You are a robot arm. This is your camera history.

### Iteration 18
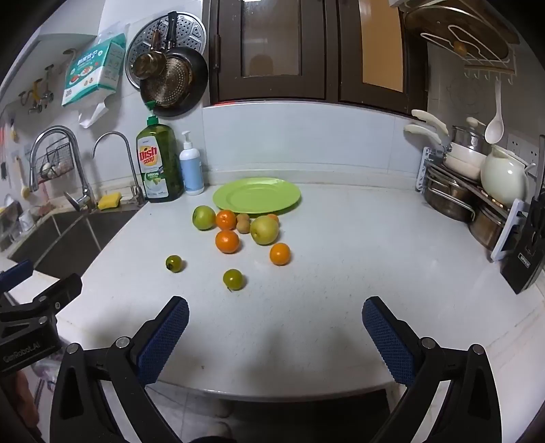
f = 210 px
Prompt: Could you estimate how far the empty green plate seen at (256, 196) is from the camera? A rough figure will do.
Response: 55 centimetres.


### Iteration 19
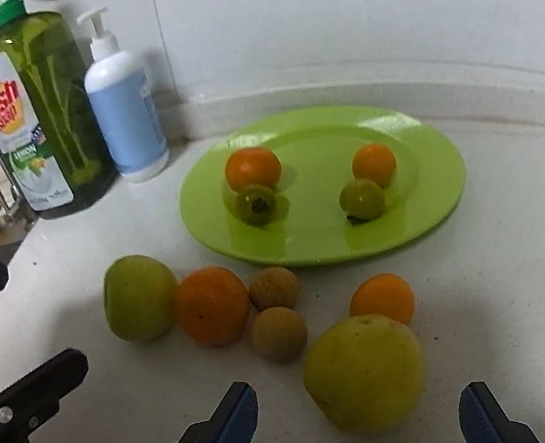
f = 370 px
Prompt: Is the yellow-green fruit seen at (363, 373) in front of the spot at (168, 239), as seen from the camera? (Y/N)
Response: Y.

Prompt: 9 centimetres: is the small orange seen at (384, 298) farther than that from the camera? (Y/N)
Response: Y.

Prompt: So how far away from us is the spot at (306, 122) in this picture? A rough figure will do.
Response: 35 centimetres.

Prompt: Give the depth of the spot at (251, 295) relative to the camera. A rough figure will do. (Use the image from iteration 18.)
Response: 28 centimetres.

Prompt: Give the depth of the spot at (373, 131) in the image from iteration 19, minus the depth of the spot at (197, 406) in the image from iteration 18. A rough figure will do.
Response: 16 centimetres.

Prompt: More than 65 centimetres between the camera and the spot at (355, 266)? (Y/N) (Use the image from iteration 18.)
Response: N.

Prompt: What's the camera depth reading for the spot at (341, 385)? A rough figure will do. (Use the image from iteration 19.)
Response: 12 centimetres.

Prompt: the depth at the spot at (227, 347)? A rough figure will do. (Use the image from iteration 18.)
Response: 21 centimetres.

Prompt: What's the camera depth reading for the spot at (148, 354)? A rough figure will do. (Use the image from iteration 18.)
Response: 6 centimetres.

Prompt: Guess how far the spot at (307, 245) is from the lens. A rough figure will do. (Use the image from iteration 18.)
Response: 37 centimetres.

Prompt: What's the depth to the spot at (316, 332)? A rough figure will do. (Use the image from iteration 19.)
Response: 19 centimetres.

